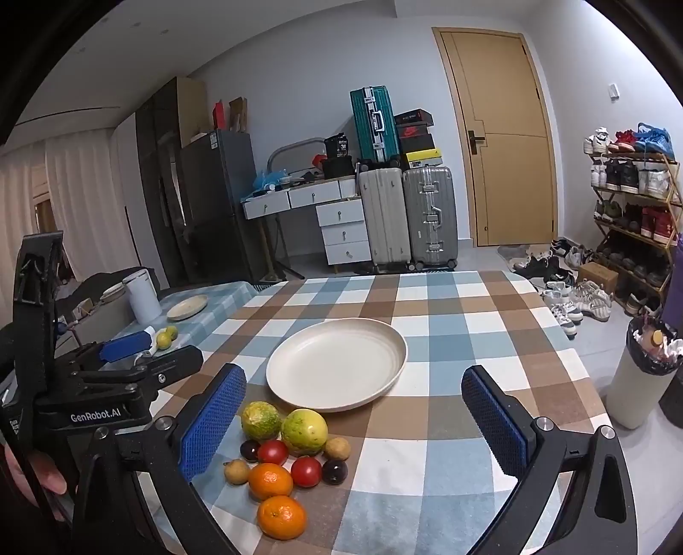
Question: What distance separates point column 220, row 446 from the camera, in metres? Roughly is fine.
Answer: approximately 0.3 m

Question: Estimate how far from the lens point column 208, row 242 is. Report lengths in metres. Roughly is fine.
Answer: approximately 2.5 m

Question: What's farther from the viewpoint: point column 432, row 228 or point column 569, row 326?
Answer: point column 432, row 228

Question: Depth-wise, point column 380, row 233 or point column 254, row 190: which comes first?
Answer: point column 380, row 233

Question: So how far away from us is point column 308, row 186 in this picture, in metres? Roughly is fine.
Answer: approximately 2.0 m

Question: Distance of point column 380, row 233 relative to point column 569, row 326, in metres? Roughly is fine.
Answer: approximately 1.5 m

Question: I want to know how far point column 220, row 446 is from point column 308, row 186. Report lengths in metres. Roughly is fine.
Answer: approximately 2.1 m

